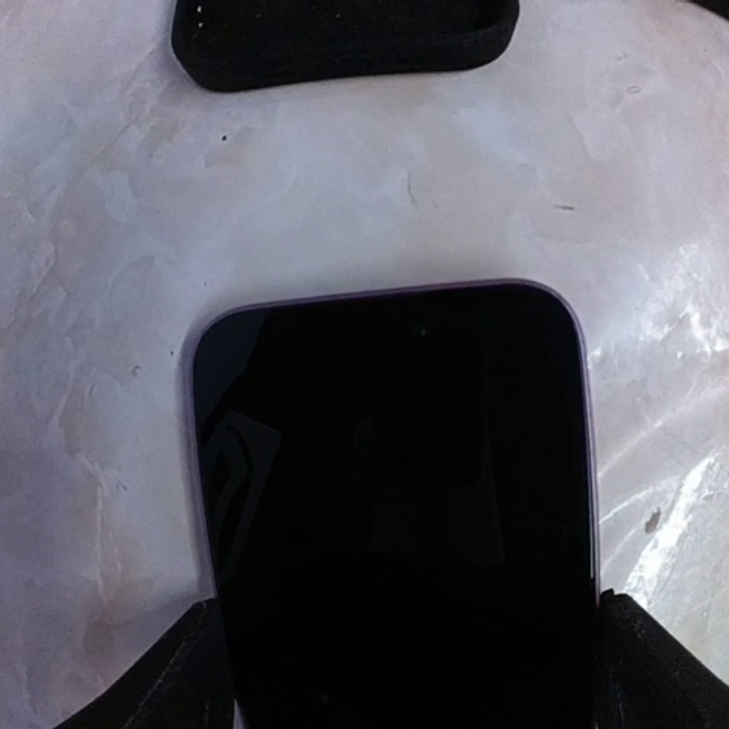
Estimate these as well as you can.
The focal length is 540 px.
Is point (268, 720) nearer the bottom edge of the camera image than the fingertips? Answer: Yes.
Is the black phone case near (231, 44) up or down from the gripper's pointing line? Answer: It's up in the gripper's frame.
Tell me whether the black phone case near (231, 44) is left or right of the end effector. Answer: Left, no doubt.
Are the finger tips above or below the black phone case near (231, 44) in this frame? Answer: The finger tips appear below the black phone case near (231, 44) in the frame.
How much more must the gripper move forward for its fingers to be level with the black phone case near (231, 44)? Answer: About 60 millimeters along the axis.
